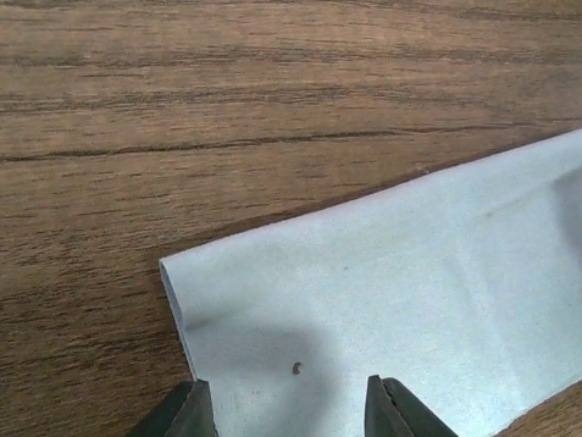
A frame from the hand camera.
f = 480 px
<question>From where the camera stands, is pixel (156, 238) or pixel (481, 304) closer?</question>
<answer>Pixel (156, 238).</answer>
<question>Am I right that pixel (322, 405) is closer to the camera than pixel (509, 365), or not?</question>
<answer>Yes.</answer>
<question>Let me check the distance from pixel (509, 365) to pixel (322, 405).</question>
<answer>56 mm.</answer>
<question>Is pixel (409, 358) nearer than 300 mm to the camera or not?</question>
<answer>Yes.</answer>
<question>i need the depth for pixel (214, 341)</question>
<answer>100 mm.</answer>
